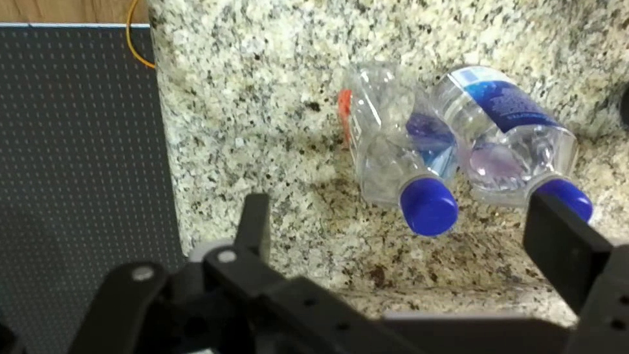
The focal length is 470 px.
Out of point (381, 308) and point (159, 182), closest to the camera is point (381, 308).
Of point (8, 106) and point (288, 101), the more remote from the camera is point (8, 106).
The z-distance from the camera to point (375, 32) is 39.2 centimetres.
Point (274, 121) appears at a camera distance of 42.6 centimetres.
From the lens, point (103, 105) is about 130.8 centimetres away.
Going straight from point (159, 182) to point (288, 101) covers 114.6 centimetres.
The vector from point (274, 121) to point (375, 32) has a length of 11.6 centimetres.
